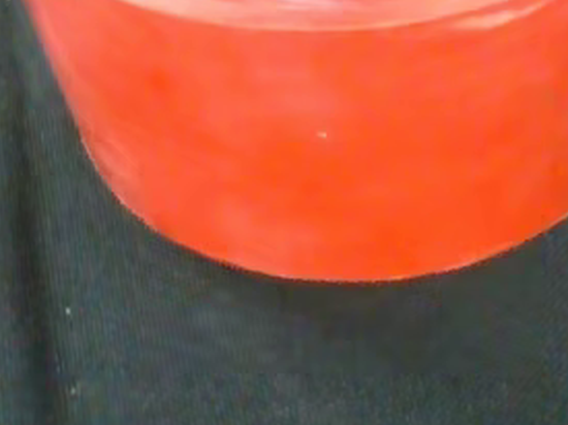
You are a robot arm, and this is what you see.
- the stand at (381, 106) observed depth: 14 cm
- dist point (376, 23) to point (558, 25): 2 cm
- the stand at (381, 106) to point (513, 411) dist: 4 cm
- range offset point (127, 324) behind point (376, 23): 4 cm
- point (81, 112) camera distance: 17 cm
